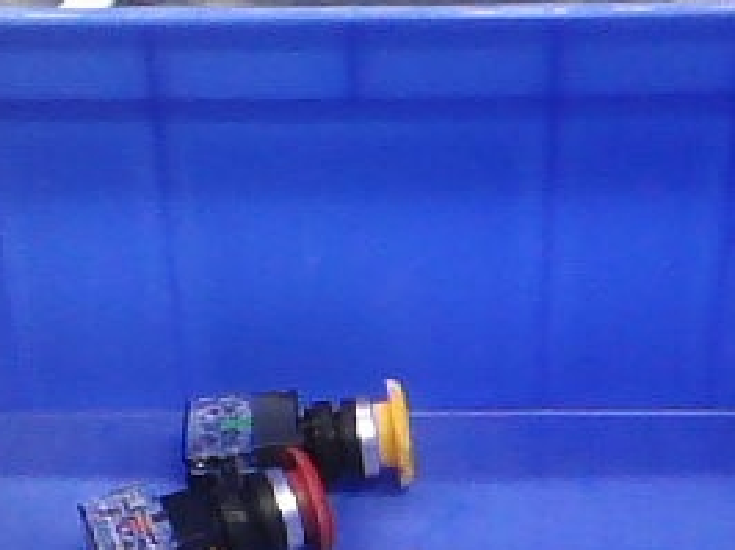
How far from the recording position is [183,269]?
1.661ft

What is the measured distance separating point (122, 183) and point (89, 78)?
0.130 ft

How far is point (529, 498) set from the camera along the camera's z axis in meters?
0.48

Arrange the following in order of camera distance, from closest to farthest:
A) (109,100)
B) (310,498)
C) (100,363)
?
(310,498)
(109,100)
(100,363)

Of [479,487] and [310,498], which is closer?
[310,498]

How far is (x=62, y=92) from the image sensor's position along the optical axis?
477 mm

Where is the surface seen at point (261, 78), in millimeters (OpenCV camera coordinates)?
(-37, -68, 474)

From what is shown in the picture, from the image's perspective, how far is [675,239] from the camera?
497mm

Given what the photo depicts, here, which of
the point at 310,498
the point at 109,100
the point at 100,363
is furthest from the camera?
the point at 100,363

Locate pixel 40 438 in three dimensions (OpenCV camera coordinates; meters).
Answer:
(-0.125, 0.062, 0.521)

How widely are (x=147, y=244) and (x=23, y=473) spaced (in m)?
0.10

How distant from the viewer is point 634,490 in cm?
48.7

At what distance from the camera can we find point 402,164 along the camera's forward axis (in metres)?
0.49

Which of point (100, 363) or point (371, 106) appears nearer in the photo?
point (371, 106)

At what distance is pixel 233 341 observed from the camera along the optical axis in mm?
519

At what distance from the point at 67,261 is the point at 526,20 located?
0.19 metres

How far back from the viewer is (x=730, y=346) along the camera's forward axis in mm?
516

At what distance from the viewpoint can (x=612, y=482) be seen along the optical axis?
1.610ft

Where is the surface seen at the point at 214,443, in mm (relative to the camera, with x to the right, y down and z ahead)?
(-53, 59, 471)

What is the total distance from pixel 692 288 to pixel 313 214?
0.470 feet

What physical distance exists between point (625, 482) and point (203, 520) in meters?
0.16

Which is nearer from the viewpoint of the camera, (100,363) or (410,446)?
(410,446)

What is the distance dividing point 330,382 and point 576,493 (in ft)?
0.34
